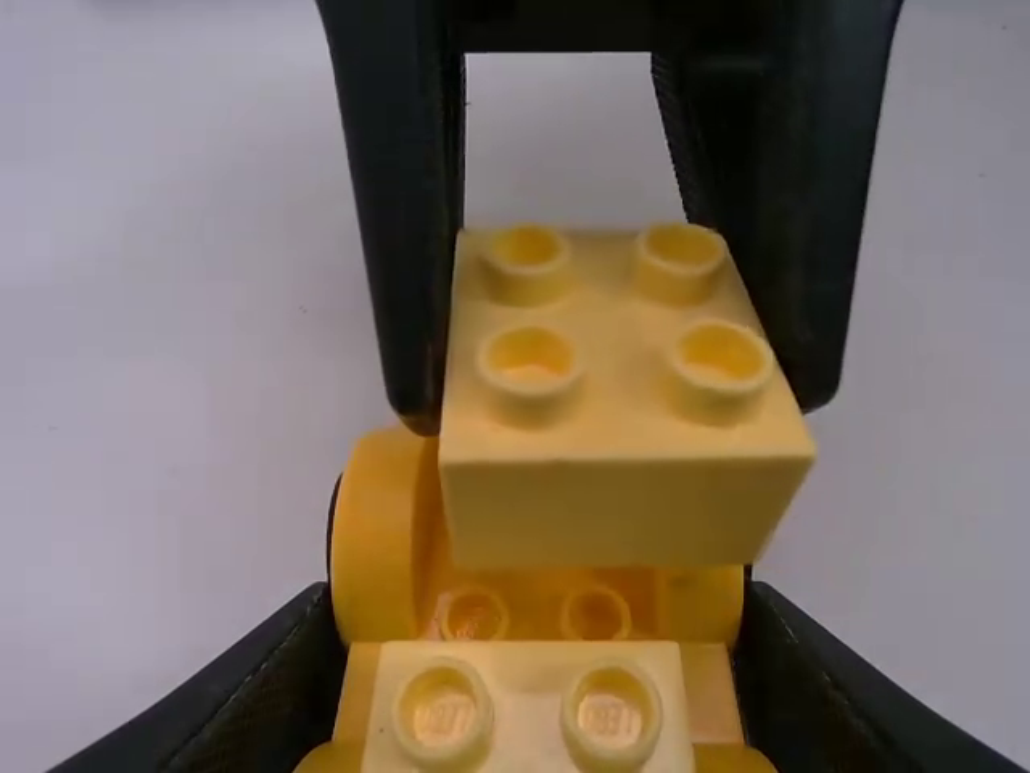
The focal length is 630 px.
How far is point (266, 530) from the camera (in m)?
0.12
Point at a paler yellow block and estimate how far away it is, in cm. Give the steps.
Location: (623, 425)
Opposite edges: (444, 398), (792, 395)
Span in pixels = √((792 - 444)² + (398 - 395)²) = 348 px
Real span ≈ 3.3 cm
Depth = focal length · real span / span in pixels = 630 · 3.3 / 348 = 6.0 cm
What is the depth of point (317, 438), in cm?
13.4
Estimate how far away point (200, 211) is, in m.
0.20
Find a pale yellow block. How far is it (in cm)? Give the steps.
Location: (502, 707)
Opposite edges: (370, 707), (686, 707)
Span in pixels = 686 - 370 = 316 px
Real span ≈ 3.1 cm
Depth = focal length · real span / span in pixels = 630 · 3.1 / 316 = 6.2 cm
